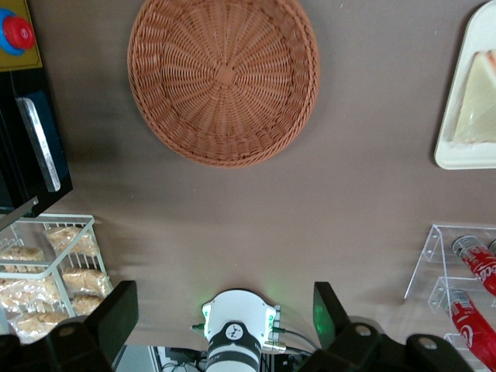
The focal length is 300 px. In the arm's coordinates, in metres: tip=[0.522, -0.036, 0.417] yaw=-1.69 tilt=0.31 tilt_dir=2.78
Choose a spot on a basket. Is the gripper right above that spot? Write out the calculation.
Basket: at (223, 77)
Going straight down, the gripper lands at: (259, 115)
Offset right in the image ≈ -0.059 m
Offset up in the image ≈ 0.063 m
Image right, in the arm's axes = (cos(yaw), sin(yaw)) = (cos(-1.69), sin(-1.69)) = (-0.119, -0.993)
Image up, in the arm's axes = (-sin(yaw), cos(yaw)) = (0.993, -0.119)
Move = offset right * image right + offset up * image up = -0.059 * (-0.119, -0.993) + 0.063 * (0.993, -0.119) = (0.070, 0.051) m
Target = tip + move = (0.522, -0.036) + (0.070, 0.051) = (0.592, 0.015) m
Length of the move = sqrt(0.070^2 + 0.051^2) = 0.087 m
Lined up (within 0.02 m)? 0.087 >= 0.02, so no
